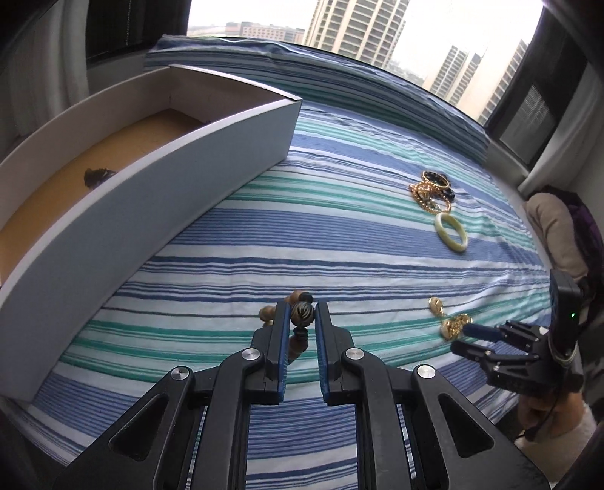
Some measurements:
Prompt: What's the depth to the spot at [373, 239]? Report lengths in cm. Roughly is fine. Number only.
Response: 29

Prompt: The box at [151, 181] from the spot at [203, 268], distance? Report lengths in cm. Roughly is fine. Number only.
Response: 10

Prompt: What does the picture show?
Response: A gripper holds a dark and brown beaded item over a striped cloth, with an open box, some jewelry, a second gripper at the right, and tall buildings outside a window.

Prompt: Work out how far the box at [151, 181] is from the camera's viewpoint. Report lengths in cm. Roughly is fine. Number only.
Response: 15

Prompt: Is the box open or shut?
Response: Open at the top

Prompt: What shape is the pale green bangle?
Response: It is a round ring.

